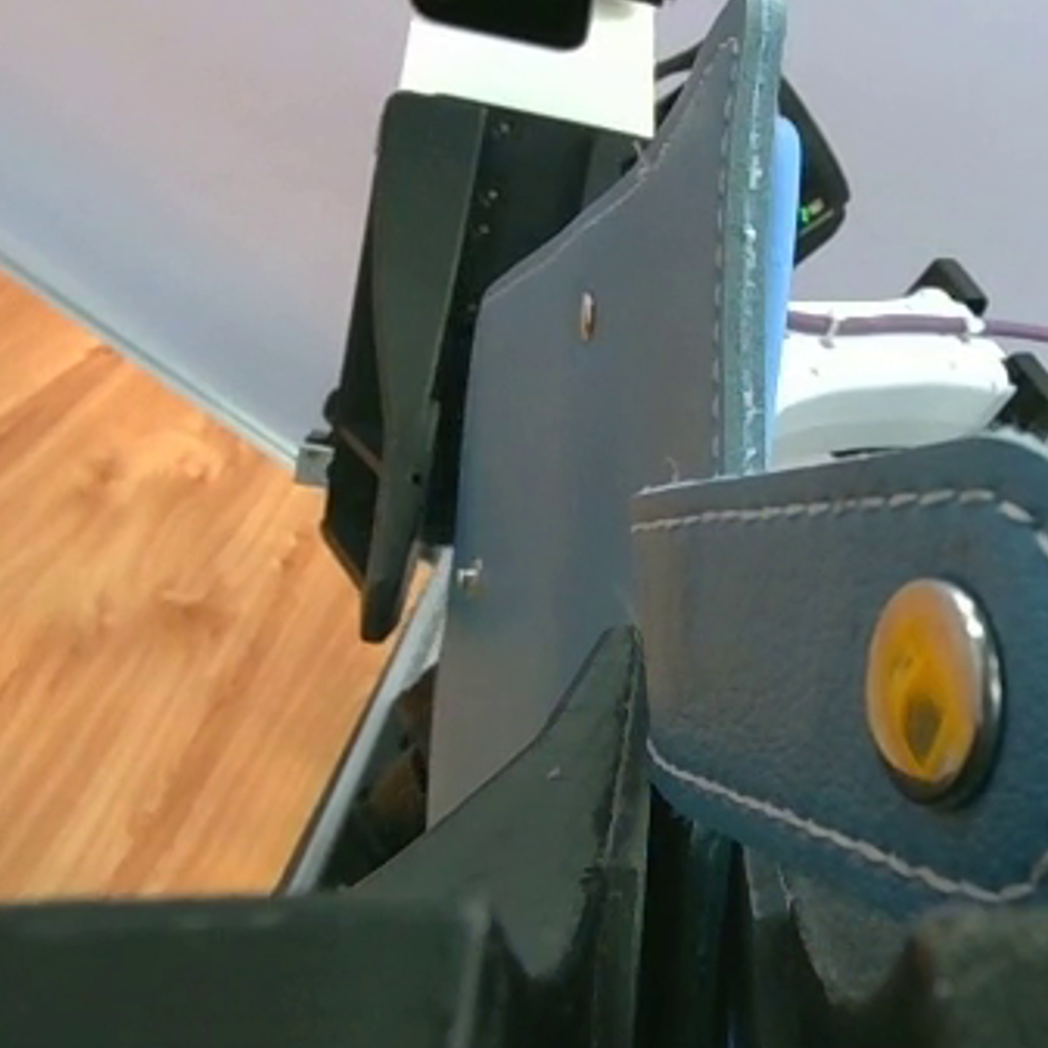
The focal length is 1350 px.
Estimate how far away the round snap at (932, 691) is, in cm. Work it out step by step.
True size ~ 1.0 cm
Edges: (932, 579), (932, 800)
Size in pixels = 800 - 579 = 221 px
Distance from the camera = focal length * true size / size in pixels = 1350 * 1.0 / 221 = 6.1 cm
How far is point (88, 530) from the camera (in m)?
0.758
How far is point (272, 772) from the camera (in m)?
0.731
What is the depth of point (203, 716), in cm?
72.5
